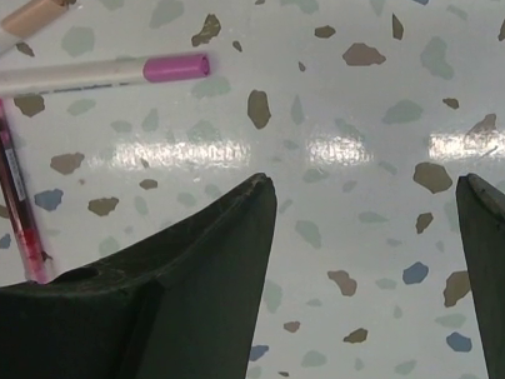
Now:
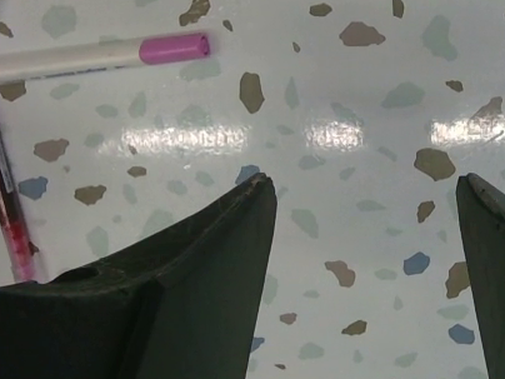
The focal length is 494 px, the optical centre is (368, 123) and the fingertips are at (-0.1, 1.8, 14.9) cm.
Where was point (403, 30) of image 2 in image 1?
[402, 51]
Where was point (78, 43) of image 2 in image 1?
[89, 60]
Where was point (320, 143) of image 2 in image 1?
[324, 157]
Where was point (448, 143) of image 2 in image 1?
[445, 157]
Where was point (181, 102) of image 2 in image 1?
[192, 118]
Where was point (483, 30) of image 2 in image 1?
[477, 51]
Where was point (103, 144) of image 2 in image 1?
[116, 158]
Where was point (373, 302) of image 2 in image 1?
[373, 310]
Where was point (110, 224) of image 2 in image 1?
[122, 234]
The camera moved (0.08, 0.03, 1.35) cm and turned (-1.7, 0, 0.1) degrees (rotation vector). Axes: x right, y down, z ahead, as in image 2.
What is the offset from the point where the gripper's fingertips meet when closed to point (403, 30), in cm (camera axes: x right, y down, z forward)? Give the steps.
Same point in image 1: (402, 51)
Lens distortion: small
Without the rotation = (402, 51) rotated by (1.7, 0, -0.1) degrees = (402, 36)
Shift in y = 36 − 30 = 6 px, too small to triangulate
Estimated depth ≈ 23.3 cm
Right of the camera = (x − centre x) × depth ÷ focal length = (403 − 368) × 23.3 ÷ 494 = 1.7 cm
Down from the camera = (y − centre y) × depth ÷ focal length = (30 − 123) × 23.3 ÷ 494 = -4.4 cm
Offset = (right, down, depth) − fingertips = (1.7, -4.4, 23.3) − (-0.1, 1.8, 14.9) = (1.8, -6.2, 8.4) cm
Is that point where the fingertips would close? no
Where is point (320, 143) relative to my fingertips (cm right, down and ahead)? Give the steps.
Same point in image 1: (324, 157)
Lens distortion: small
Without the rotation = (324, 157) rotated by (1.7, 0, -0.1) degrees = (324, 142)
Shift in x = 324 − 320 = 4 px, too small to triangulate
Estimated depth ≈ 25.0 cm
Right of the camera = (x − centre x) × depth ÷ focal length = (320 − 368) × 25.0 ÷ 494 = -2.4 cm
Down from the camera = (y − centre y) × depth ÷ focal length = (143 − 123) × 25.0 ÷ 494 = 1.0 cm
Offset = (right, down, depth) − fingertips = (-2.4, 1.0, 25.0) − (-0.1, 1.8, 14.9) = (-2.3, -0.8, 10.1) cm
Is that point where the fingertips would close? no
